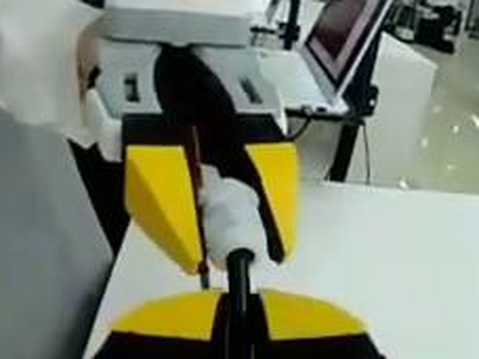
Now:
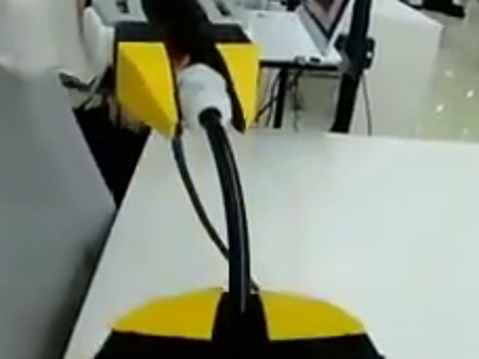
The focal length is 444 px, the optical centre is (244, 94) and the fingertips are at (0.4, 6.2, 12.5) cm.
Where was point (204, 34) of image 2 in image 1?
[230, 128]
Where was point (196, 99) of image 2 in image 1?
[224, 235]
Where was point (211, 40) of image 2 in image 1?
[239, 139]
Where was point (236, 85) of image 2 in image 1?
[270, 199]
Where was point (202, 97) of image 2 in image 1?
[232, 233]
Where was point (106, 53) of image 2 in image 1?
[112, 147]
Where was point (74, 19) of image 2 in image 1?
[76, 88]
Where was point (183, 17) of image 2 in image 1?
[205, 104]
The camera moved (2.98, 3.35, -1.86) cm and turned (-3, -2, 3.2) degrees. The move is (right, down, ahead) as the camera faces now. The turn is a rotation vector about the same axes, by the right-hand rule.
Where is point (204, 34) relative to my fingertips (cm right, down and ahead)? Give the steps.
Same point in image 1: (230, 128)
Lens distortion: small
Corrected for the turn = (230, 128) rotated by (3, 2, -3.2) degrees = (247, 105)
Disparity in y = 105 - 34 = 71 px
Pixels from centre = 105 - 94 = 11 px
Depth = (focal length * move down - pixels from centre * move ahead) / disparity = (444 * 3.35 - 11 * (-1.86)) / 71 = (1487.4 - (-20.46)) / 71 = 1507.86 / 71 = 21.2 cm
Right of the camera = (x - centre x) * depth / focal length = (204 - 244) * 21.2 / 444 = -1.9 cm
Down from the camera = (y - centre y) * depth / focal length = (34 - 94) * 21.2 / 444 = -2.9 cm
From the fingertips = (right, down, depth) - fingertips = (-1.9, -2.9, 21.2) - (0.4, 6.2, 12.5) = (-2.3, -9.1, 8.7) cm
Is that point where the fingertips would close? no
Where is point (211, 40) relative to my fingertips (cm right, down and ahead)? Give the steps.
Same point in image 1: (239, 139)
Lens distortion: small
Corrected for the turn = (239, 139) rotated by (3, 2, -3.2) degrees = (256, 115)
Disparity in y = 115 - 40 = 75 px
Pixels from centre = 115 - 94 = 21 px
Depth = (focal length * move down - pixels from centre * move ahead) / disparity = (444 * 3.35 - 21 * (-1.86)) / 75 = (1487.4 - (-39.06)) / 75 = 1526.46 / 75 = 20.4 cm
Right of the camera = (x - centre x) * depth / focal length = (211 - 244) * 20.4 / 444 = -1.5 cm
Down from the camera = (y - centre y) * depth / focal length = (40 - 94) * 20.4 / 444 = -2.5 cm
From the fingertips = (right, down, depth) - fingertips = (-1.5, -2.5, 20.4) - (0.4, 6.2, 12.5) = (-1.9, -8.7, 7.9) cm
Is that point where the fingertips would close? no
